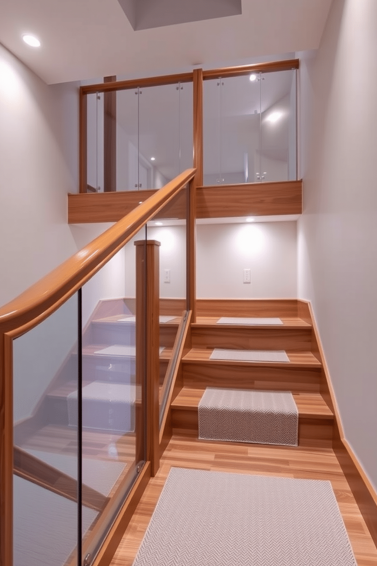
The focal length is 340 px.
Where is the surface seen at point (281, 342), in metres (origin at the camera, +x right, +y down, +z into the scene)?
(0.62, 0.39, 2.27)

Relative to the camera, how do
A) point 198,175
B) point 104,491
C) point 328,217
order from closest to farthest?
point 104,491
point 328,217
point 198,175

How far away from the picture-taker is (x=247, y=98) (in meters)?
3.10

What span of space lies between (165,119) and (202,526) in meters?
3.23

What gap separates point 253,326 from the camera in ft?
7.54

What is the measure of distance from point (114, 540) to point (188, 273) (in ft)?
5.72

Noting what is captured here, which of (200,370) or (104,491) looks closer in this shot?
(104,491)

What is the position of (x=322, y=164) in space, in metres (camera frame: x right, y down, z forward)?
(0.76, -0.67, 1.94)

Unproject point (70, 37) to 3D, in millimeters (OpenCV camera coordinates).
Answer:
(-766, -1593, 2278)

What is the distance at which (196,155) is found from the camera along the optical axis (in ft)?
10.2

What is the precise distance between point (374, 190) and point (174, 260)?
121 cm

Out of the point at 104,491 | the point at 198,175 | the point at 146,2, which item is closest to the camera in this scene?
the point at 104,491

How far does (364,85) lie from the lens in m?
1.25

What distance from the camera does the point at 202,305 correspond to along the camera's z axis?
3499 millimetres

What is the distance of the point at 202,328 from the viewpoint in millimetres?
2360

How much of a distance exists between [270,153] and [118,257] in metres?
2.46

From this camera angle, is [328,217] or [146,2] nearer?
[328,217]

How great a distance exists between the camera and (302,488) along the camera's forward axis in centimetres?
135

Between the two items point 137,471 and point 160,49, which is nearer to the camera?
point 137,471

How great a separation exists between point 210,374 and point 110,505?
1.04 meters

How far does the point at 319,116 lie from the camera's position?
2.03 meters

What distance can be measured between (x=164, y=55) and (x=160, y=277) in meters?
1.88

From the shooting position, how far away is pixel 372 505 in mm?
1090
